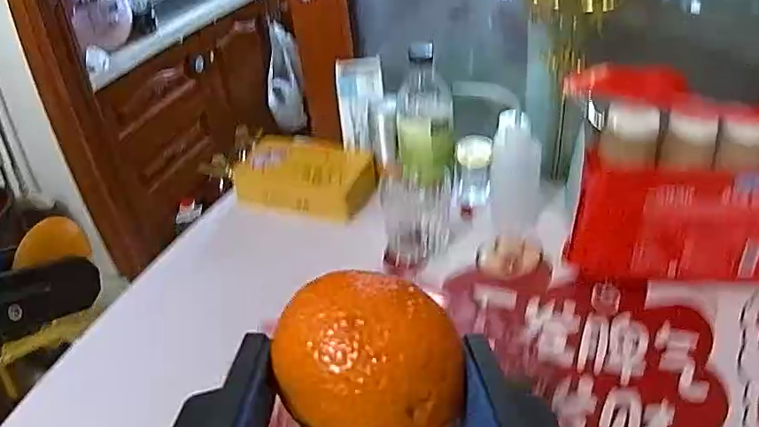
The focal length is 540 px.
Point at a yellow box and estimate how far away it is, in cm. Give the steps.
Location: (310, 177)
Edges: (237, 163), (373, 189)
Apparent size = sqrt((373 - 237)^2 + (189 - 163)^2) = 138 px
Actual size: about 19.9 cm
Depth = focal length * actual size / apparent size = 540 * 19.9 / 138 = 77.9 cm
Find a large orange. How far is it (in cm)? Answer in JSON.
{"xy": [369, 369], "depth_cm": 9.7}
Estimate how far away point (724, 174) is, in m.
0.457
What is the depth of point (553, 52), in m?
0.657
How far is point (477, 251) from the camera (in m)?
0.636
